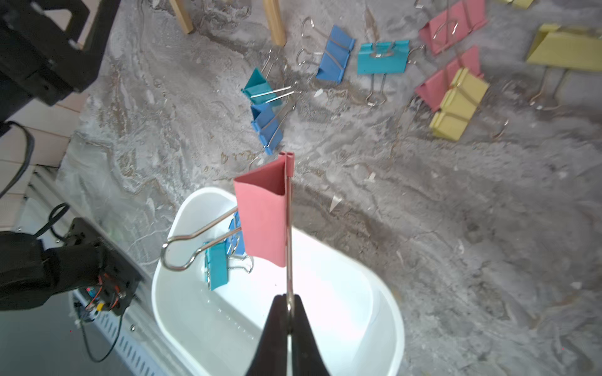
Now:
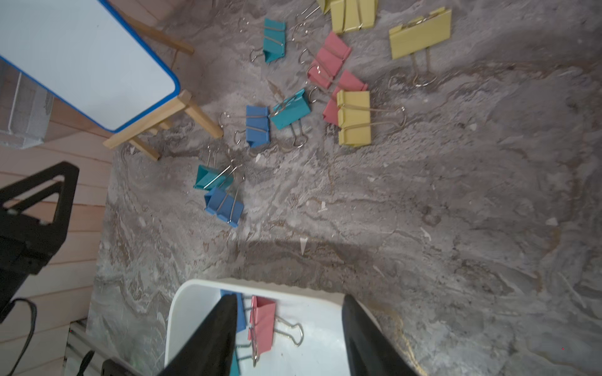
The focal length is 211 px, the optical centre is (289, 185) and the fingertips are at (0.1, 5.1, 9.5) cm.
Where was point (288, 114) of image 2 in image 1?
[380, 62]
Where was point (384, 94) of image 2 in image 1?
[493, 95]
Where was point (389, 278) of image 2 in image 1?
[407, 266]
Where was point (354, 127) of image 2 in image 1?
[454, 117]
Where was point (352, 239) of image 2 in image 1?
[387, 220]
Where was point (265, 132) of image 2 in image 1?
[340, 68]
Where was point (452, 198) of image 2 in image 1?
[503, 228]
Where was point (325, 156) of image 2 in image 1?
[397, 129]
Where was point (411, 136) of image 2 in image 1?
[497, 153]
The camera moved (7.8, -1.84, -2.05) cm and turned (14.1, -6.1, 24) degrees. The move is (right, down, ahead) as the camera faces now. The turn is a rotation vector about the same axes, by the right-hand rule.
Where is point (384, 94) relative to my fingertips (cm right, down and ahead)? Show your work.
Same point in image 1: (493, 95)
Lens distortion: small
Corrected for the turn = (493, 95) rotated by (-14.1, 6.1, -24) degrees = (467, 69)
Parallax in x = 467 - 384 = 83 px
Pixels from centre = 467 - 289 = 178 px
Depth = (focal length * move right - pixels from centre * move ahead) / parallax = (211 * 7.8 - 178 * (-2.05)) / 83 = (1645.8 - (-364.9)) / 83 = 2010.7 / 83 = 24.2 cm
Right of the camera ~ 11.1 cm
Down from the camera ~ -9.9 cm
From the fingertips = (right, down, depth) - fingertips = (11.1, -9.9, 24.2) - (0.1, 5.1, 9.5) = (11.0, -15.0, 14.7) cm
Between the fingers? no
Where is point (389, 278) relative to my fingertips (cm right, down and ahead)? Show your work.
Same point in image 1: (407, 266)
Lens distortion: small
Corrected for the turn = (407, 266) rotated by (-14.1, 6.1, -24) degrees = (493, 266)
Parallax in x = 493 - 389 = 104 px
Pixels from centre = 493 - 289 = 204 px
Depth = (focal length * move right - pixels from centre * move ahead) / parallax = (211 * 7.8 - 204 * (-2.05)) / 104 = (1645.8 - (-418.2)) / 104 = 2064 / 104 = 19.8 cm
Right of the camera ~ 9.5 cm
Down from the camera ~ 8.2 cm
From the fingertips = (right, down, depth) - fingertips = (9.5, 8.2, 19.8) - (0.1, 5.1, 9.5) = (9.4, 3.1, 10.3) cm
Between the fingers? no
